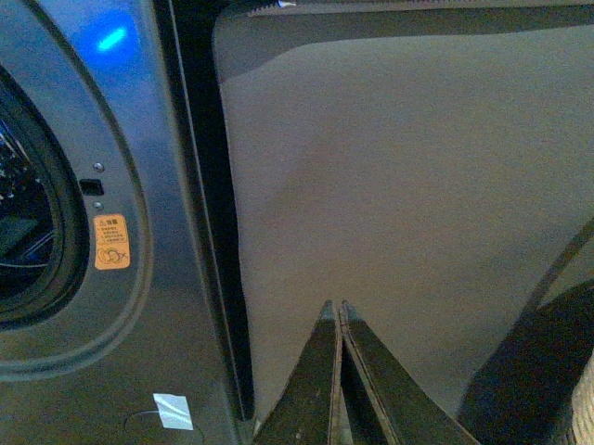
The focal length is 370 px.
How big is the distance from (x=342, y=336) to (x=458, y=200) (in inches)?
10.21

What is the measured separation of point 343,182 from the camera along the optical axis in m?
0.31

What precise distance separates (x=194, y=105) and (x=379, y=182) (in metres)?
0.16

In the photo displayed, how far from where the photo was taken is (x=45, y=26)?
245mm

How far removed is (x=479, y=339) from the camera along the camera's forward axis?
0.38m

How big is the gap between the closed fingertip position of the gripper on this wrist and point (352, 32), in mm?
224

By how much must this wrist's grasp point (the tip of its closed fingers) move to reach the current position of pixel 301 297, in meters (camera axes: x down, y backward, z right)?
(0.049, -0.278, -0.004)

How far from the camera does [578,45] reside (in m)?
0.25

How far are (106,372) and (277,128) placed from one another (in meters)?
0.35

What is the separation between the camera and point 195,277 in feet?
1.17

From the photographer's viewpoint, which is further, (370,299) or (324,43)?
(370,299)

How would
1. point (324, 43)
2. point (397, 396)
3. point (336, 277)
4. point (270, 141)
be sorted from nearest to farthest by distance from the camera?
1. point (397, 396)
2. point (324, 43)
3. point (270, 141)
4. point (336, 277)

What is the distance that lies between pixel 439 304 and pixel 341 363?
1.017ft

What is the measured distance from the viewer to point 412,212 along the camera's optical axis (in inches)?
12.46

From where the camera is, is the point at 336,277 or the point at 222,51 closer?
the point at 222,51

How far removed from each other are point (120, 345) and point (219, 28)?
341 mm

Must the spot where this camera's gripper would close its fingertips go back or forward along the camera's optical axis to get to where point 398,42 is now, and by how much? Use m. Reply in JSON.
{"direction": "forward", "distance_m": 0.153}

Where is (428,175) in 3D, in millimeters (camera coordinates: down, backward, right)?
(-42, -299, 106)

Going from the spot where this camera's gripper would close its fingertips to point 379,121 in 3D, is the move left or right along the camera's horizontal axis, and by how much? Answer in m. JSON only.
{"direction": "right", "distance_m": 0.055}

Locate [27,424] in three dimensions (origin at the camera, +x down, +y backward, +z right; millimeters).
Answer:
(268, -497, -366)

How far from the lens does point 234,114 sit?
29.4cm

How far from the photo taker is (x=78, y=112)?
0.908ft

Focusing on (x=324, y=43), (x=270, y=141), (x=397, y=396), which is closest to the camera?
(x=397, y=396)

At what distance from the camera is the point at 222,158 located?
339 mm

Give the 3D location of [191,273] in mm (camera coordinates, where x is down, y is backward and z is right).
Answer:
(44, -354, -101)

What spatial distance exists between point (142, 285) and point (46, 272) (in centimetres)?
10.4
